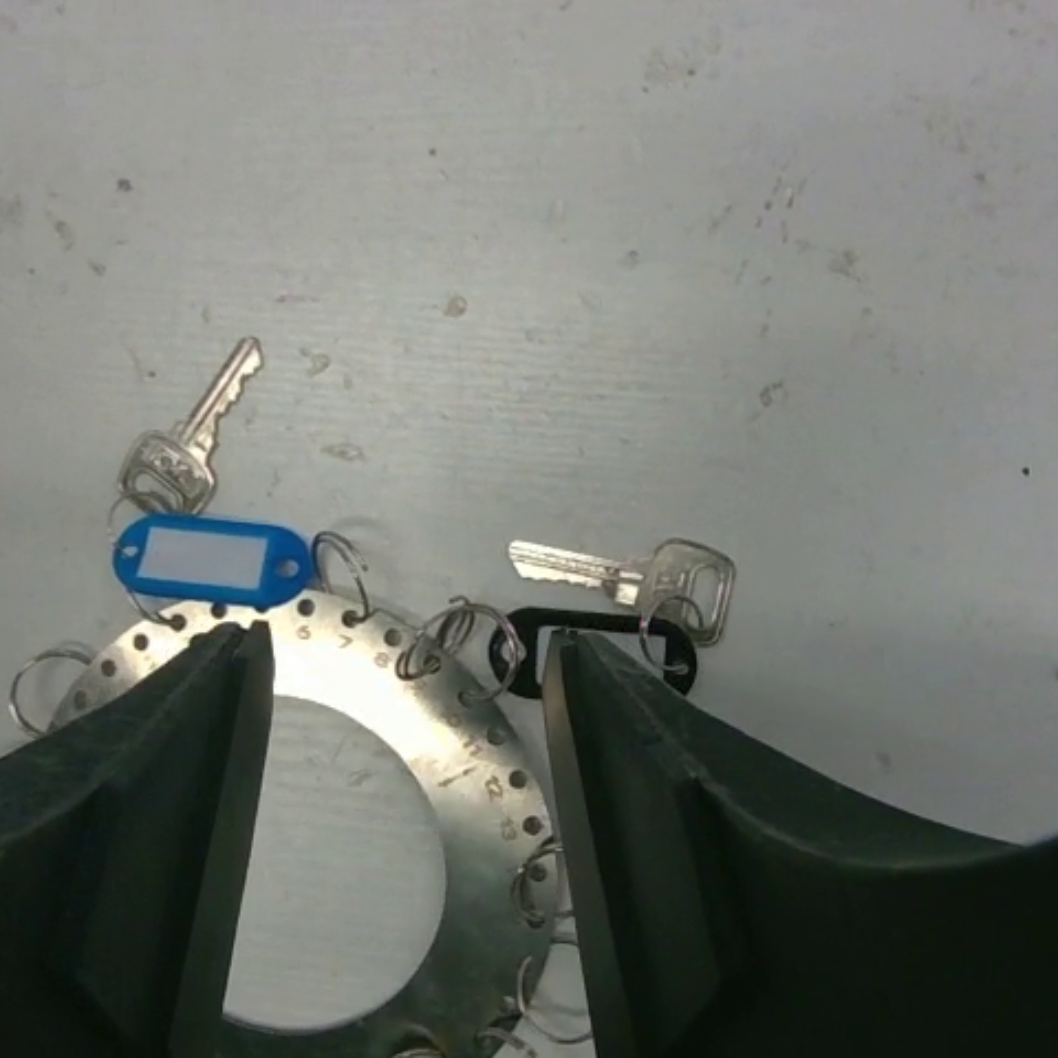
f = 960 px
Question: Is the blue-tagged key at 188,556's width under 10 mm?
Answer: no

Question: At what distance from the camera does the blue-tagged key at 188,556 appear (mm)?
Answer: It's 237 mm away.

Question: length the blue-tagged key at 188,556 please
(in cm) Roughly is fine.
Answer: It comes to about 5 cm.

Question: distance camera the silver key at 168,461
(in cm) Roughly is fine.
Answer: The camera is 25 cm from the silver key at 168,461.

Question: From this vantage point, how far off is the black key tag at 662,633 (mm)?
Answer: Roughly 225 mm from the viewpoint.

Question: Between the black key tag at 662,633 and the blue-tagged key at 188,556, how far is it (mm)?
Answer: The distance is about 116 mm.

